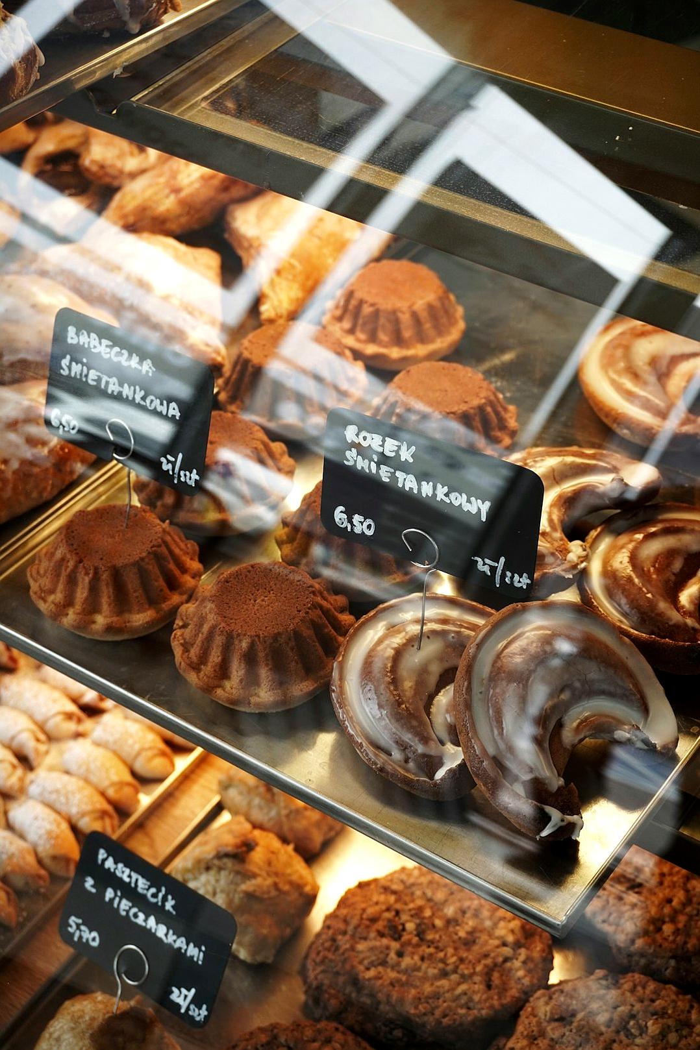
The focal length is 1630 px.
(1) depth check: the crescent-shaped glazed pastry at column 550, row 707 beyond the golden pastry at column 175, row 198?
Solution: nope
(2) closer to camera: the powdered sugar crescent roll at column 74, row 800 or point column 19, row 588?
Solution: point column 19, row 588
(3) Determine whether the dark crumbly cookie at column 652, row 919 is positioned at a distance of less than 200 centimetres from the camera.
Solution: yep
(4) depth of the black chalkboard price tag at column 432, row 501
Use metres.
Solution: 0.642 metres
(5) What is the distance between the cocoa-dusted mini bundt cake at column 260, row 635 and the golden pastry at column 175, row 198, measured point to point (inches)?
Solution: 12.6 inches
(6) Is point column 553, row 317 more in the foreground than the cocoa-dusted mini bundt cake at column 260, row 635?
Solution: nope
